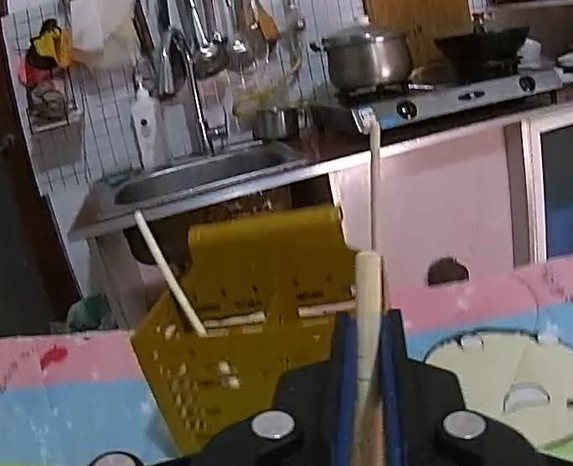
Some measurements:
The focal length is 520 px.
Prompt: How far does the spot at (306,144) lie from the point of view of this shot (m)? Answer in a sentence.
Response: Measured from the camera, the spot at (306,144) is 1.39 meters away.

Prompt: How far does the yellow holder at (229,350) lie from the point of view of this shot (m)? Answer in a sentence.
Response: Measured from the camera, the yellow holder at (229,350) is 0.28 meters away.

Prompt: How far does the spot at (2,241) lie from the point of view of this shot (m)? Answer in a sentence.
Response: Measured from the camera, the spot at (2,241) is 1.59 meters away.

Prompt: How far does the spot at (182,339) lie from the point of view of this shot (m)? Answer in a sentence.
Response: Measured from the camera, the spot at (182,339) is 0.29 meters away.

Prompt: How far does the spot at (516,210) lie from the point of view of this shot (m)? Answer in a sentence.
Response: Measured from the camera, the spot at (516,210) is 1.42 meters away.

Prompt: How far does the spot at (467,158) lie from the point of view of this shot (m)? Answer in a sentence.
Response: Measured from the camera, the spot at (467,158) is 1.34 meters away.

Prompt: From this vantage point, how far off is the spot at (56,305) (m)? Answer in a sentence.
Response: The spot at (56,305) lies at roughly 1.68 meters from the camera.

